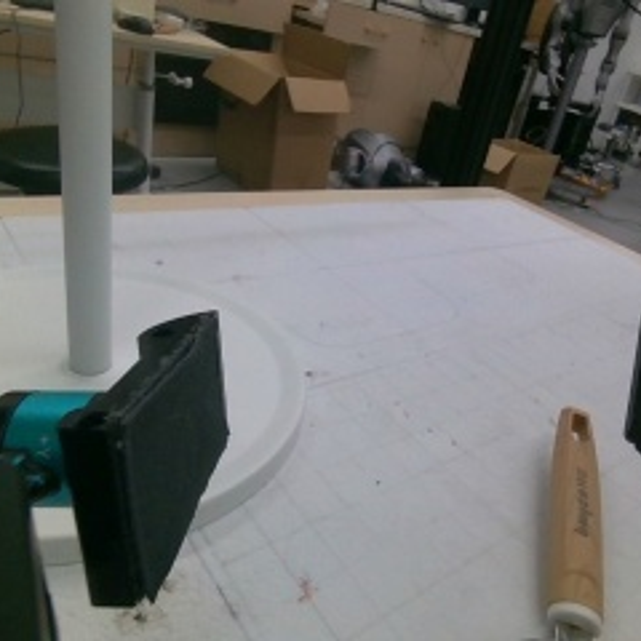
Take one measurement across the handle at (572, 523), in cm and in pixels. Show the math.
Real size: about 2.3 cm
Endpoints: (546, 523), (602, 523)
Size in pixels = 602 - 546 = 56 px
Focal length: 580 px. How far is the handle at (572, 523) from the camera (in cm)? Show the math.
Depth = focal length * real size / size in pixels = 580 * 2.3 / 56 = 23.8 cm
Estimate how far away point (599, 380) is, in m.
0.399
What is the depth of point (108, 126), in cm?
22.8
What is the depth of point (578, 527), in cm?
24.0
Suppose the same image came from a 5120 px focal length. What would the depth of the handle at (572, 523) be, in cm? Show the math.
Depth = focal length * real size / size in pixels = 5120 * 2.3 / 56 = 210.3 cm
